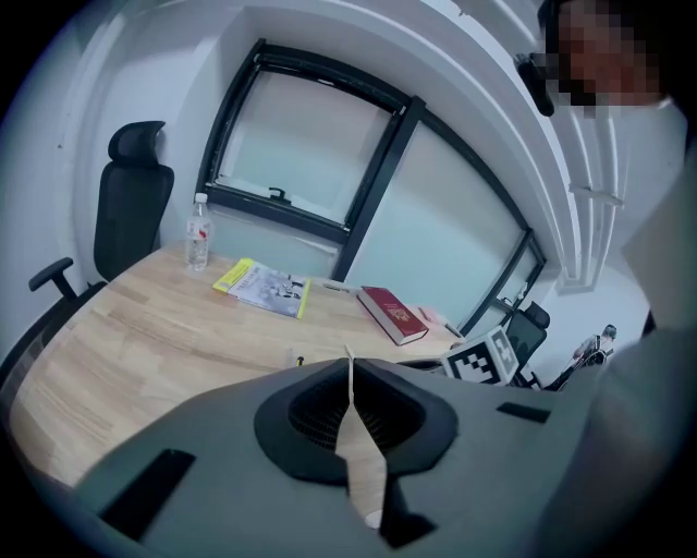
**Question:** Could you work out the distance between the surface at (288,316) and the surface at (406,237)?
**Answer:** ~37.6 inches.

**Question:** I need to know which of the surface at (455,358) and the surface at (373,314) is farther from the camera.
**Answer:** The surface at (373,314).

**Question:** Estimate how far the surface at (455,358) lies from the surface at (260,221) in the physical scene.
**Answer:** ~41.2 inches.

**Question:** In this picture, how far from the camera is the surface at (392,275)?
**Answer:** ~47.9 inches.

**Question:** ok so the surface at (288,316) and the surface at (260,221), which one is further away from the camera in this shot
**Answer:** The surface at (260,221).

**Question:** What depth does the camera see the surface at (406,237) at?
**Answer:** ~42.9 inches.

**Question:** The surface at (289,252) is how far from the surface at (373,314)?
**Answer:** ~26.5 inches.

